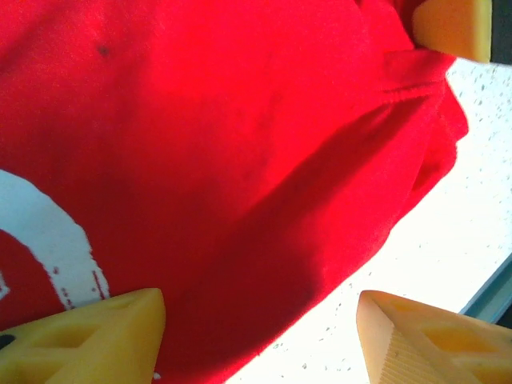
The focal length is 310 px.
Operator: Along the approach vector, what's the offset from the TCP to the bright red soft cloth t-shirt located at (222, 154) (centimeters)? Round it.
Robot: Around 3 centimeters forward.
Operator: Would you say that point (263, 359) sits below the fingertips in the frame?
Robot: Yes.
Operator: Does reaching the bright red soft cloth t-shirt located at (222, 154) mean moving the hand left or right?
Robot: Left.
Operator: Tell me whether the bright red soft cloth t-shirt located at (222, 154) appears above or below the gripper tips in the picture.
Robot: The bright red soft cloth t-shirt located at (222, 154) appears above the gripper tips in the picture.
